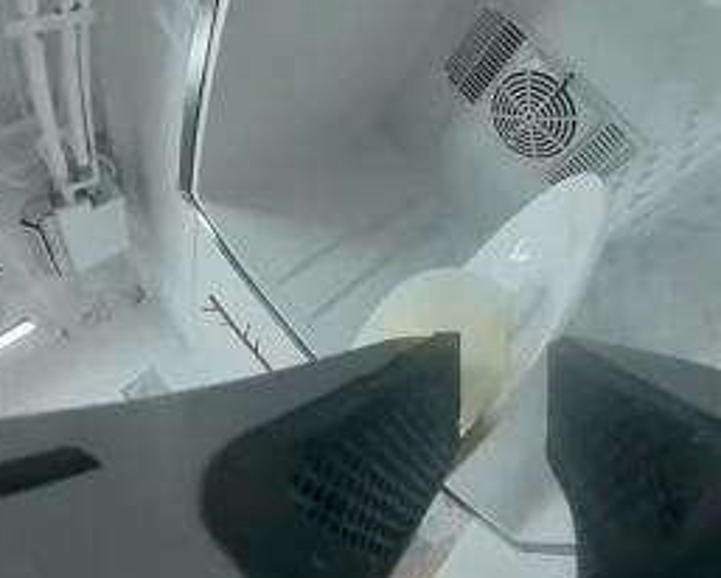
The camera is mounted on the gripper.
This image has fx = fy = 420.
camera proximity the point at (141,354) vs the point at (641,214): The point at (641,214)
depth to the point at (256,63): 10.5 inches
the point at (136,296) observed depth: 201.1 inches
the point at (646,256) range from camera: 12.8 inches
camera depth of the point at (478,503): 14.3 inches
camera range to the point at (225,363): 161.7 inches
